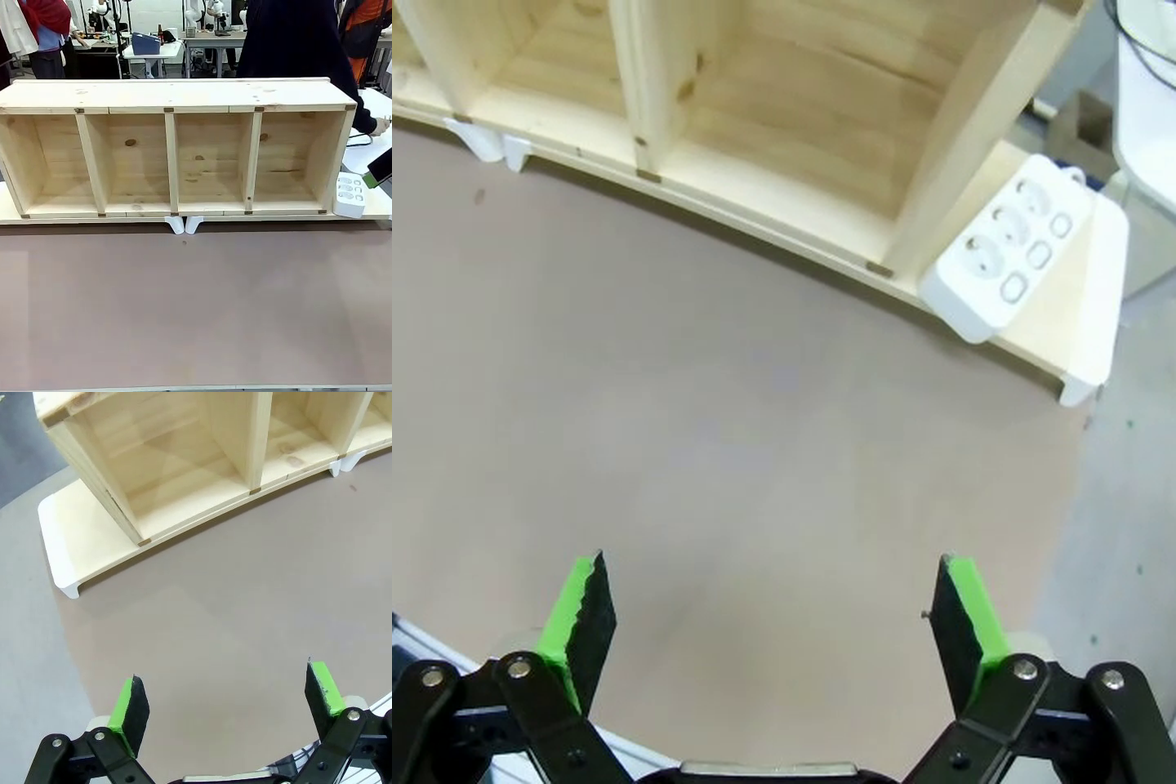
How far off is the spot at pixel (1115, 208) from the power strip at (1017, 247)? -> 17.4 cm
Which has more distance from the camera: the spot at pixel (1112, 451) or the spot at pixel (633, 265)? -> the spot at pixel (1112, 451)
Find the depth of the spot at pixel (1058, 267). -> 47.0 cm
Find the real distance, not the image one, between the spot at pixel (1112, 451) and the spot at pixel (825, 89). -> 138.7 cm
Guess how far the power strip at (1017, 247) is from the lens. -> 42.4 cm
Compute the norm of the vector from the spot at pixel (1058, 267) to the spot at pixel (748, 85). -> 30.5 cm
Would you say the spot at pixel (825, 89) sits under 100 cm away from the camera? (yes/no) -> yes
What is the direct line distance between the spot at pixel (633, 265) and the spot at pixel (677, 521)? -> 21.4 cm
